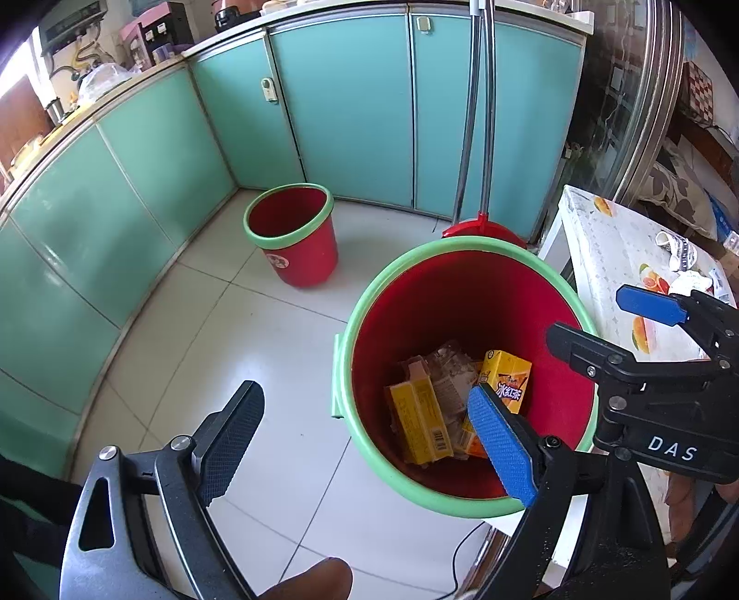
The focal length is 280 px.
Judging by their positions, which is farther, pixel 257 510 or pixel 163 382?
pixel 163 382

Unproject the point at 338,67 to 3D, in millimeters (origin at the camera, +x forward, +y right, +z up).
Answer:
(580, -70, 650)

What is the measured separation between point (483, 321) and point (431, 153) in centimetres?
60.8

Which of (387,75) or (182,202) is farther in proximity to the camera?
(182,202)

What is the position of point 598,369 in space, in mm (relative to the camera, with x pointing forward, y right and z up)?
(87, 99, -28)

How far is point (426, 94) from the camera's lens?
57.8 cm

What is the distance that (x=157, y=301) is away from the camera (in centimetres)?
90.7

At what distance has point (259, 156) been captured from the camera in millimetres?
972

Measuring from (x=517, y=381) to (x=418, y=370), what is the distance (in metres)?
0.13

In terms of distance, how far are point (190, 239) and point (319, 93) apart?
808 millimetres

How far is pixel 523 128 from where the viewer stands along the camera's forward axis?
0.54m

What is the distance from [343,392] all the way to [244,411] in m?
0.12

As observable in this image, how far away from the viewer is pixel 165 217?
87.6 centimetres

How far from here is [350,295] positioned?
82.4 centimetres

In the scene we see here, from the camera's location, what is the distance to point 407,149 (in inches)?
29.54

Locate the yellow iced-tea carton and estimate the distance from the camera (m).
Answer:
(506,381), 0.299 m

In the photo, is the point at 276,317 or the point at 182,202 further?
the point at 182,202

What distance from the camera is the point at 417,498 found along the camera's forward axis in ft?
0.49
